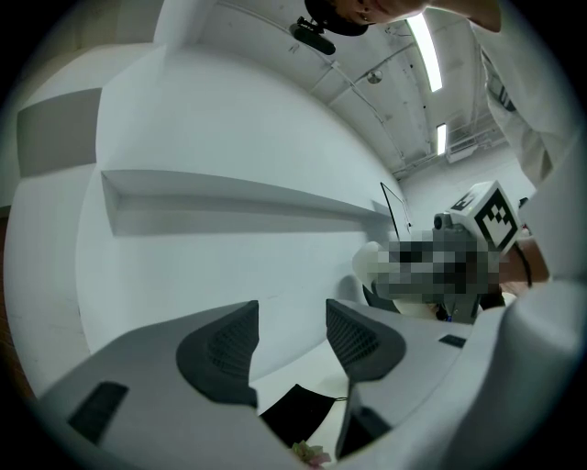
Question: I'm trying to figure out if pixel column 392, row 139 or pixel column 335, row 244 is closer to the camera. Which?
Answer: The closer one is pixel column 335, row 244.

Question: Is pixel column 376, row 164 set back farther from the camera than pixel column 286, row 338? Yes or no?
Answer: yes

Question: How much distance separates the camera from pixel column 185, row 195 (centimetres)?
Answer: It's roughly 46.4 cm from the lens.

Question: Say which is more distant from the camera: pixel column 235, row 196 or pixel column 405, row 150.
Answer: Pixel column 405, row 150, I'd say.

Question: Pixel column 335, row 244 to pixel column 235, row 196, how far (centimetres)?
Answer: About 72.2 cm apart.

